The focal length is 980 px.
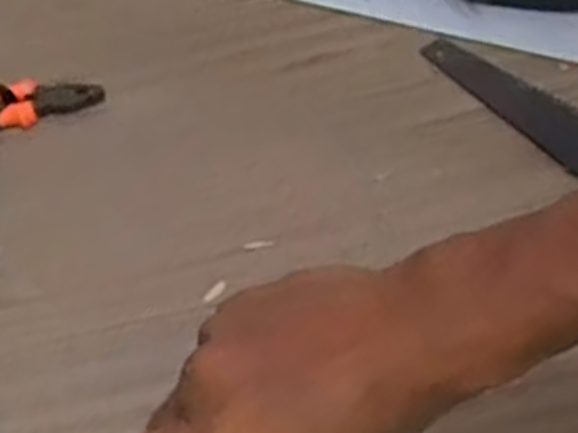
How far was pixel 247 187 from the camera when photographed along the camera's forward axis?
78.7 centimetres

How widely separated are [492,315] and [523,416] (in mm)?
341

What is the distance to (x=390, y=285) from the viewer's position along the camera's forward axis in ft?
1.16

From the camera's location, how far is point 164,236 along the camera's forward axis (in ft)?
2.57

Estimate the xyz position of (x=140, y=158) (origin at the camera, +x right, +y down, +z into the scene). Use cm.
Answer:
(-12.2, -4.9, 82.4)

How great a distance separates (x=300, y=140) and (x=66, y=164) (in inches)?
7.83

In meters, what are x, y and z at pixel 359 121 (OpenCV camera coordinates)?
(0.057, -0.077, 0.788)

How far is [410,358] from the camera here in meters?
0.34

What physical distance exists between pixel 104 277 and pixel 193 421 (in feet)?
1.49

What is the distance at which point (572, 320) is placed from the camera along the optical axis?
32.6 cm

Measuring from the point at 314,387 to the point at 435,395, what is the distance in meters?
0.04

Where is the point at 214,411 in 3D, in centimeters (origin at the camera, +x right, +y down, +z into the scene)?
(-2.4, 6.5, 33.1)

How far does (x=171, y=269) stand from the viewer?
0.77 metres

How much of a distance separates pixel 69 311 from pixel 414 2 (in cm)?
40.3

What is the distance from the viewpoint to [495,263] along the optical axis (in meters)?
0.34

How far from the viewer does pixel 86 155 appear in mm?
834

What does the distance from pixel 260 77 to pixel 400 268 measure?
0.51 metres

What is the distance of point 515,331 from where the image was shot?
329 mm
